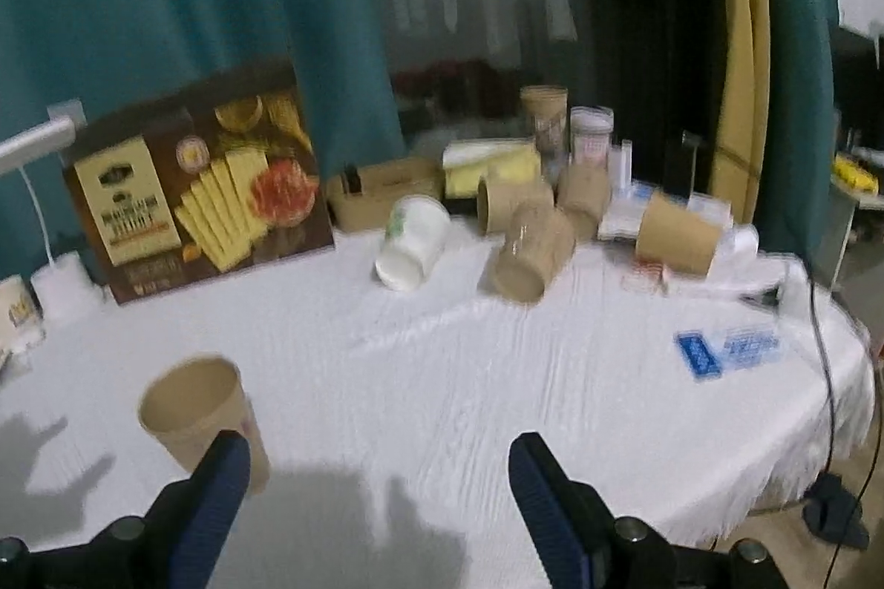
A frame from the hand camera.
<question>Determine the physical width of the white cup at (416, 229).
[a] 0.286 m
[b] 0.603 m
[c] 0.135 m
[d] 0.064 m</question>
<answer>d</answer>
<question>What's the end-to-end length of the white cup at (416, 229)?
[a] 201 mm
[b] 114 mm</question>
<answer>b</answer>
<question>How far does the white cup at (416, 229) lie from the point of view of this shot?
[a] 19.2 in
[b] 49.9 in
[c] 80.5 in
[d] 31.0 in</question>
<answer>a</answer>
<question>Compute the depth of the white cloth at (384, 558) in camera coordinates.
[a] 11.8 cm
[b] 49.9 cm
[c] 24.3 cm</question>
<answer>c</answer>
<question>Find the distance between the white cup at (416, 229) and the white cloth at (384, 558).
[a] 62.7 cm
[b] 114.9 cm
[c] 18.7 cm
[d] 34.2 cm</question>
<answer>d</answer>
